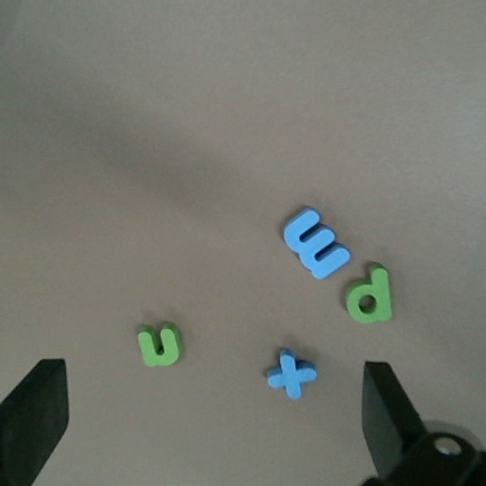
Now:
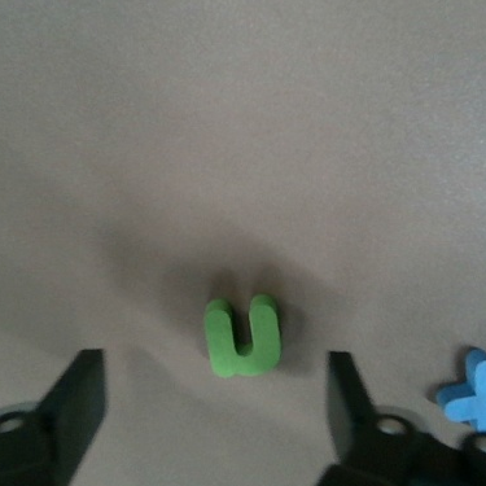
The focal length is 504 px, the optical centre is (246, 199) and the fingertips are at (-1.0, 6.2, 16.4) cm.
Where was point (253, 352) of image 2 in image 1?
[164, 353]
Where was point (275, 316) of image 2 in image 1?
[173, 334]
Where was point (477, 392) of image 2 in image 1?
[283, 371]
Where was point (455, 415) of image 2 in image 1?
[273, 384]
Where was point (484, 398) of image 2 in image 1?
[287, 374]
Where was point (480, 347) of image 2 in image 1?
[286, 347]
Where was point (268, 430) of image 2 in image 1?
[178, 394]
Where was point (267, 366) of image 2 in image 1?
[172, 360]
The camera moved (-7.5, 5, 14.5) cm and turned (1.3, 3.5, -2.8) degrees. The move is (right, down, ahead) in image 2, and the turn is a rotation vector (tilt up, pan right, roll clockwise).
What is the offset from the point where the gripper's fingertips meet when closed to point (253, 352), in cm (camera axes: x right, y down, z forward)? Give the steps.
In image 1: (164, 353)
Lens distortion: small
With the camera's turn undone = (164, 353) rotated by (-1.3, -3.5, 2.8) degrees = (123, 363)
Disparity in x = 123 - 253 = -130 px
Pixels from centre = 123 - 246 = -123 px
Depth = (focal length × move right - pixels from centre × move ahead) / disparity = (504 × (-7.5) - (-123) × 14.5) / (-130) = (-3780 - (-1783.5)) / (-130) = -1996.5 / (-130) = 15.4 cm
Right of the camera = (x - centre x) × depth / focal length = (253 - 246) × 15.4 / 504 = 0.2 cm
Down from the camera = (y - centre y) × depth / focal length = (352 - 199) × 15.4 / 504 = 4.7 cm
From the fingertips = (right, down, depth) - fingertips = (0.2, 4.7, 15.4) - (-1.0, 6.2, 16.4) = (1.2, -1.5, -1.0) cm
Between the fingers? maybe
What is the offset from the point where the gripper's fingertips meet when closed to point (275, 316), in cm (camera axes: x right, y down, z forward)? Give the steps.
In image 1: (173, 334)
Lens distortion: small
With the camera's turn undone = (173, 334) rotated by (-1.3, -3.5, 2.8) degrees = (134, 343)
Disparity in x = 134 - 275 = -141 px
Pixels from centre = 134 - 246 = -112 px
Depth = (focal length × move right - pixels from centre × move ahead) / disparity = (504 × (-7.5) - (-112) × 14.5) / (-141) = (-3780 - (-1624)) / (-141) = -2156 / (-141) = 15.3 cm
Right of the camera = (x - centre x) × depth / focal length = (275 - 246) × 15.3 / 504 = 0.9 cm
Down from the camera = (y - centre y) × depth / focal length = (316 - 199) × 15.3 / 504 = 3.6 cm
From the fingertips = (right, down, depth) - fingertips = (0.9, 3.6, 15.3) - (-1.0, 6.2, 16.4) = (1.9, -2.6, -1.1) cm
Between the fingers? no
